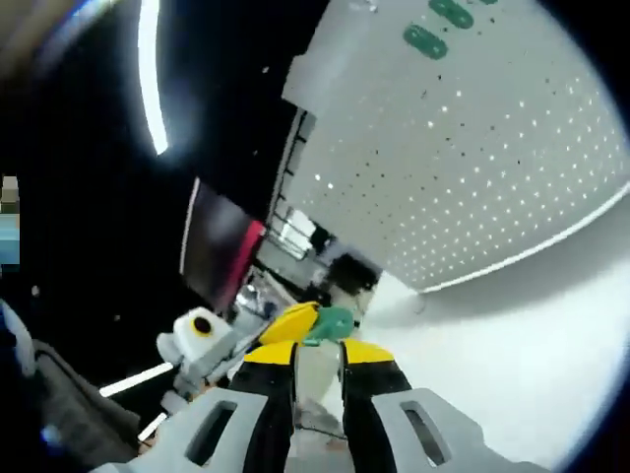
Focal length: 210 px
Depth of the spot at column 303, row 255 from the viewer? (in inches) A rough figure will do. Approx. 216 in
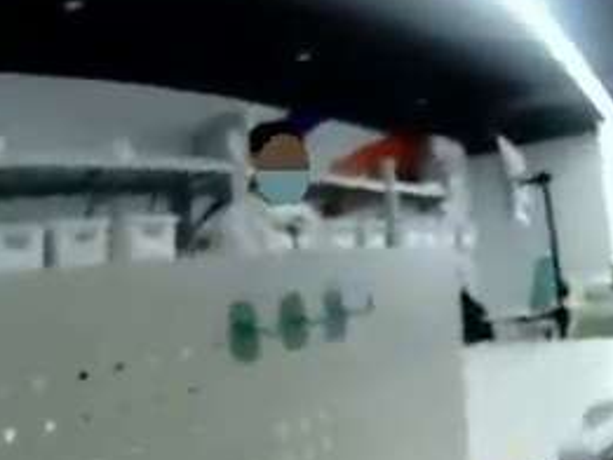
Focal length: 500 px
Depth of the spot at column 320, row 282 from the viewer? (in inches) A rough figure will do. Approx. 17 in
